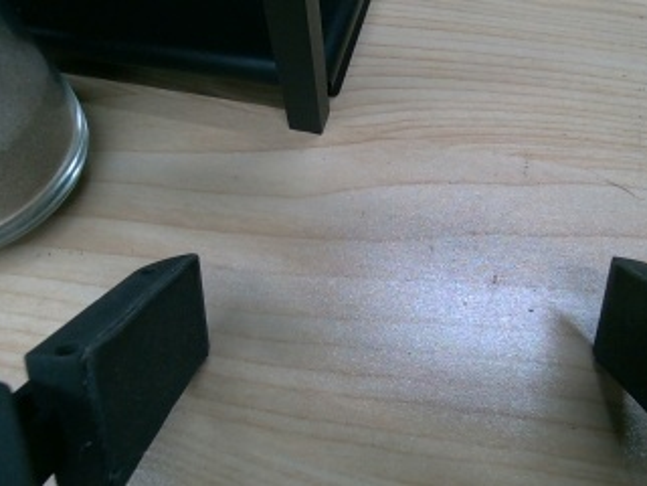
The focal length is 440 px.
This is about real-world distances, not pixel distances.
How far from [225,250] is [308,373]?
0.032 metres

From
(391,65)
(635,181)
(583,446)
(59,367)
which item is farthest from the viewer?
(391,65)

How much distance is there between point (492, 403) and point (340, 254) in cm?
4.1

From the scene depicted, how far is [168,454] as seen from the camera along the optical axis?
8.0 centimetres

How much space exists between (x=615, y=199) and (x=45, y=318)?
124 mm

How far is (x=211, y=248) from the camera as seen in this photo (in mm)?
98

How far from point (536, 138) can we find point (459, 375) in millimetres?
60

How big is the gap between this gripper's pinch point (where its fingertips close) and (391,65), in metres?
0.054

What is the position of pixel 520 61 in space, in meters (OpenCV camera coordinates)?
(0.053, -0.049, 0.114)

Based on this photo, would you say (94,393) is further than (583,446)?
No

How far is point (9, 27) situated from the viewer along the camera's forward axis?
8.2 cm

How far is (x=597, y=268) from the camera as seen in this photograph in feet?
0.282

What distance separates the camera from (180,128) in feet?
0.372

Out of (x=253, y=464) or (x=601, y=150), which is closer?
(x=253, y=464)

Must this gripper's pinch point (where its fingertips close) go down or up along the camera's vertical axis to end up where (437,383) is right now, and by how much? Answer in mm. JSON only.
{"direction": "down", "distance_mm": 20}

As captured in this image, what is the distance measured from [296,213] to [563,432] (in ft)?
0.221

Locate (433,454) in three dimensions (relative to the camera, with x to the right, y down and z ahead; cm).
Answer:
(1.9, 3.7, 7.5)

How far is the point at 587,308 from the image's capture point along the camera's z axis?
0.083 metres

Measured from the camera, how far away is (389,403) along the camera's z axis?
0.080 m

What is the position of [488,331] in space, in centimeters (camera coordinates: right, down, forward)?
(3.2, 1.7, 8.3)

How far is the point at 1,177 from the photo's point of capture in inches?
3.41

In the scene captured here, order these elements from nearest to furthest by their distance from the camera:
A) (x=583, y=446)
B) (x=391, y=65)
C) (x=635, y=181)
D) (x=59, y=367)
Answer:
(x=59, y=367) < (x=583, y=446) < (x=635, y=181) < (x=391, y=65)

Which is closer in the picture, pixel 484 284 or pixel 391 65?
pixel 484 284

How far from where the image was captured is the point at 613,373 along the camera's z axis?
2.60 inches

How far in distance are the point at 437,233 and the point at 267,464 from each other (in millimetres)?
56

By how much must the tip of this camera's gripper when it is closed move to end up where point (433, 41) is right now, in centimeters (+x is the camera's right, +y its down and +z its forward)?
(1.2, -6.3, 0.9)

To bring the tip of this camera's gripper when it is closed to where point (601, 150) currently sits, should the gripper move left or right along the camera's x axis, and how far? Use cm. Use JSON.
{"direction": "right", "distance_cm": 4.7}
